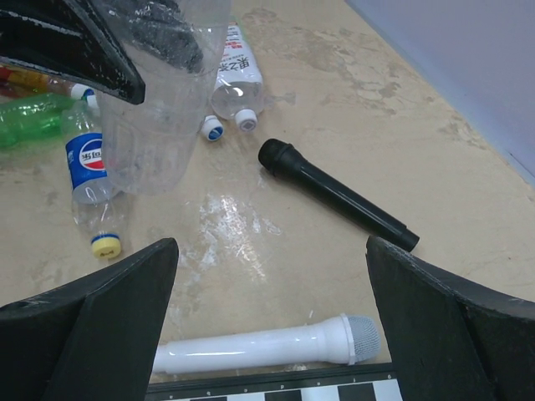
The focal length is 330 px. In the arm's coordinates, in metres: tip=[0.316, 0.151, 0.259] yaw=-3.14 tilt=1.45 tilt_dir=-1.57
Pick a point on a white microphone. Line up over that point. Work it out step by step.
White microphone: pixel (344, 338)
Going straight down, the gripper lands at: (266, 339)
Gap right in the picture ≈ 0.076 m
Gap up in the picture ≈ -0.002 m
Picture right, in the arm's axes = (cos(yaw), sin(yaw)) = (cos(-3.14), sin(-3.14)) = (-1.000, -0.002)
Picture up, in the arm's axes = (-sin(yaw), cos(yaw)) = (0.002, -1.000)
Move = gap right × picture right + gap up × picture up = 0.076 × (-1.000, -0.002) + (-0.002) × (0.002, -1.000) = (-0.076, 0.002) m
New position = tip + move = (0.316, 0.151) + (-0.076, 0.002) = (0.240, 0.153) m
Distance to move = √((-0.076)² + 0.002²) = 0.076 m
Lined up before the move (within 0.02 m)? 0.076 ≥ 0.02, so no
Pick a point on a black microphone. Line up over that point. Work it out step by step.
Black microphone: pixel (281, 159)
Going straight down, the gripper lands at: (266, 339)
Gap right in the picture ≈ 0.016 m
Gap up in the picture ≈ 0.218 m
Picture right, in the arm's axes = (cos(yaw), sin(yaw)) = (cos(-3.14), sin(-3.14)) = (-1.000, -0.002)
Picture up, in the arm's axes = (-sin(yaw), cos(yaw)) = (0.002, -1.000)
Move = gap right × picture right + gap up × picture up = 0.016 × (-1.000, -0.002) + 0.218 × (0.002, -1.000) = (-0.016, -0.218) m
New position = tip + move = (0.316, 0.151) + (-0.016, -0.218) = (0.300, -0.067) m
Distance to move = √((-0.016)² + (-0.218)²) = 0.219 m
Lined up before the move (within 0.02 m)? 0.219 ≥ 0.02, so no
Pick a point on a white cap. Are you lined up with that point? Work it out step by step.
White cap: pixel (246, 119)
Going straight down, the gripper lands at: (266, 339)
Gap right in the picture ≈ -0.033 m
Gap up in the picture ≈ 0.281 m
Picture right, in the arm's axes = (cos(yaw), sin(yaw)) = (cos(-3.14), sin(-3.14)) = (-1.000, -0.002)
Picture up, in the arm's axes = (-sin(yaw), cos(yaw)) = (0.002, -1.000)
Move = gap right × picture right + gap up × picture up = -0.033 × (-1.000, -0.002) + 0.281 × (0.002, -1.000) = (0.034, -0.281) m
New position = tip + move = (0.316, 0.151) + (0.034, -0.281) = (0.350, -0.130) m
Distance to move = √(0.034² + (-0.281)²) = 0.283 m
Lined up (within 0.02 m)? 0.283 ≥ 0.02, so no
